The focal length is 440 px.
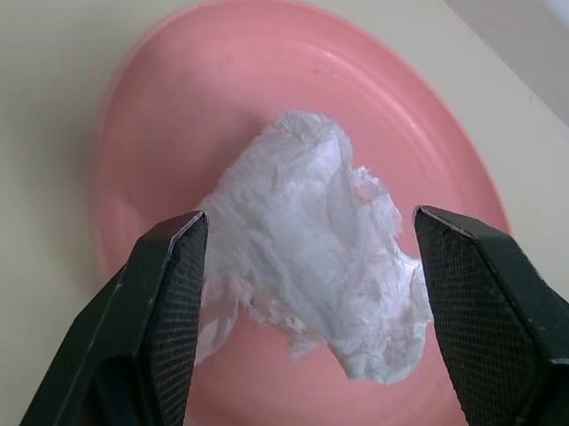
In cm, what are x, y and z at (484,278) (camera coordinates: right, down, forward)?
(3.2, 1.1, 7.2)

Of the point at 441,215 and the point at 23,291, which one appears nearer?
the point at 441,215

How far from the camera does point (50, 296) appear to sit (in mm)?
128

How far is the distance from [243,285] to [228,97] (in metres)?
0.104

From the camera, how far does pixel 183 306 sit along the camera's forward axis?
0.253ft

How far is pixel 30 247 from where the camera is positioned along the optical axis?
13.0 cm

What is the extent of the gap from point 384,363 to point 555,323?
0.196 ft

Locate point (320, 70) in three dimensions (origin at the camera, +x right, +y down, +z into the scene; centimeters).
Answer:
(1.9, -7.5, 23.1)

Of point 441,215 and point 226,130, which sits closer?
point 441,215

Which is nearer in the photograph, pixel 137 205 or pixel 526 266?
pixel 526 266

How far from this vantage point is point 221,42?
0.198 meters

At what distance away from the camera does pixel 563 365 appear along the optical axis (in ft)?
0.192

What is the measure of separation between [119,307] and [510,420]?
2.34 inches

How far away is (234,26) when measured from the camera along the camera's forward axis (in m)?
0.205

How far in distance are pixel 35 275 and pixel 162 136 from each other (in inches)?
2.54

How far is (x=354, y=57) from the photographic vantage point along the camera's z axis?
0.244 m

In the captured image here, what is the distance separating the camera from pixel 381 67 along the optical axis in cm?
25.1
